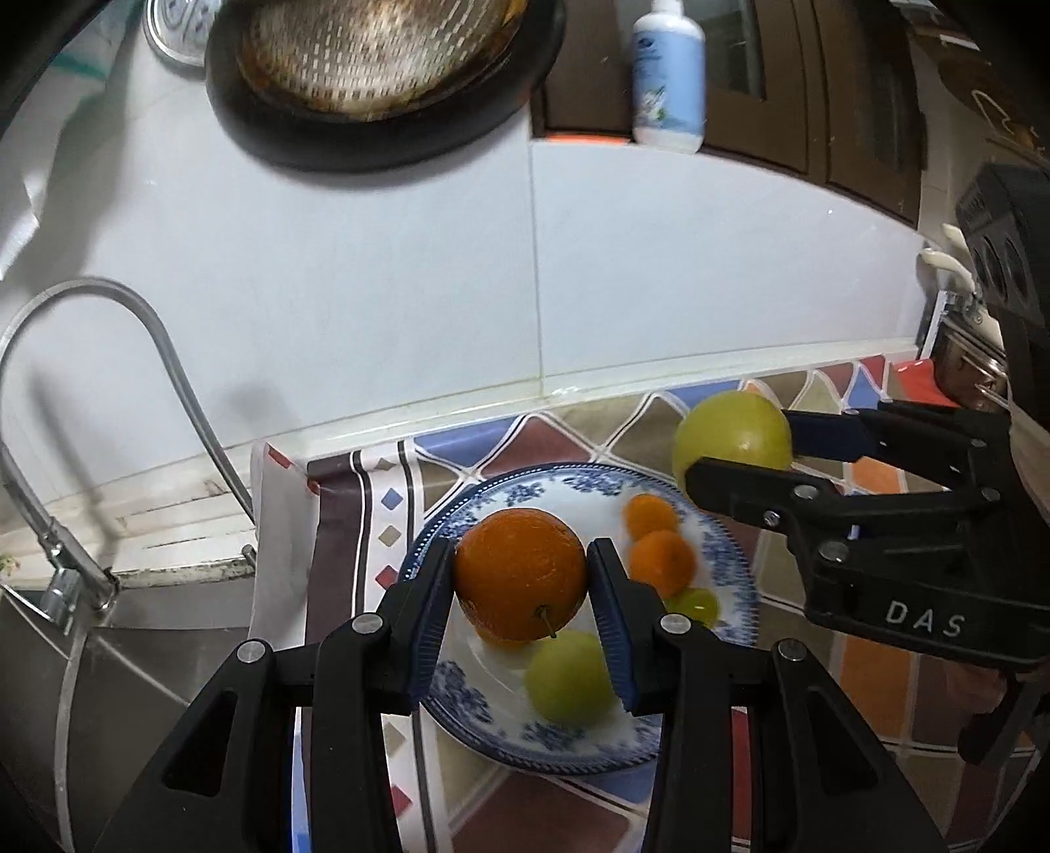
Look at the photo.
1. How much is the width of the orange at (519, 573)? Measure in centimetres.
3.6 cm
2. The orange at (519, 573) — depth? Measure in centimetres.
9.6 cm
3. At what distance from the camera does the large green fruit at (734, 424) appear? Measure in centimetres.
12.6 cm
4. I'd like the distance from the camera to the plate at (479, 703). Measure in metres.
0.172 m
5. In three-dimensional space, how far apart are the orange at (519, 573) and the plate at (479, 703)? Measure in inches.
5.0 in
